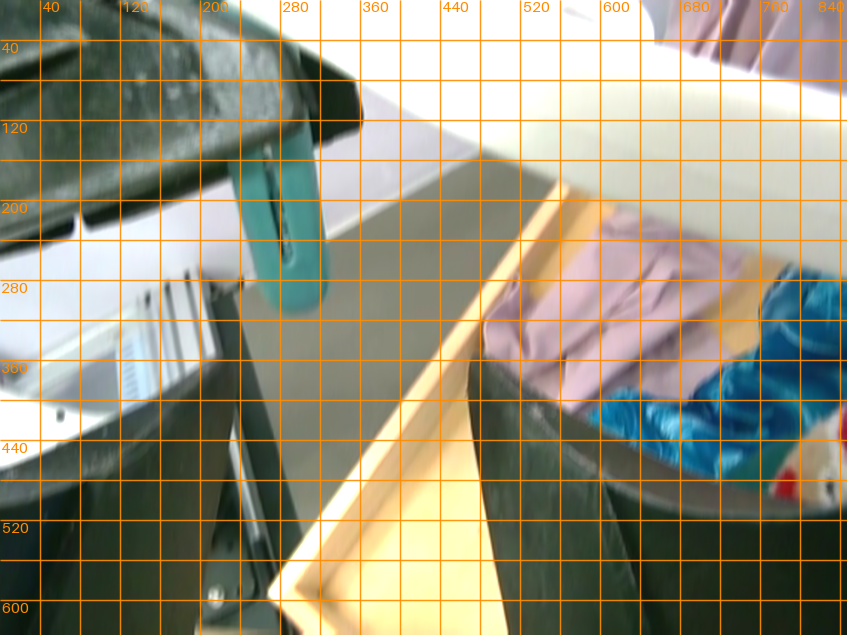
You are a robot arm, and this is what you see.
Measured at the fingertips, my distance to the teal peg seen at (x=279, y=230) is 5.1 centimetres.
